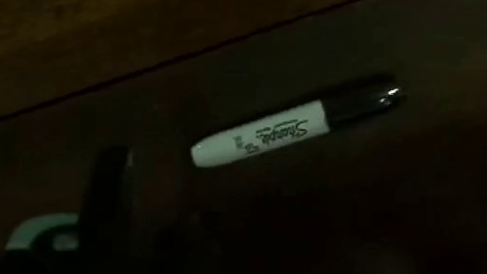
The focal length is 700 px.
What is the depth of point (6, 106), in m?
0.45
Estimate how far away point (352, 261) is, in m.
0.49
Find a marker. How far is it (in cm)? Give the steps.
Pixel: (318, 117)
Edge pixels: (192, 159), (400, 90)
Apparent size = √((400 − 192)² + (159 − 90)²) = 219 px
Actual size ≈ 14.0 cm
Depth = focal length × actual size ÷ apparent size = 700 × 14.0 ÷ 219 = 44.7 cm
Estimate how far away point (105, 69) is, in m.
0.44
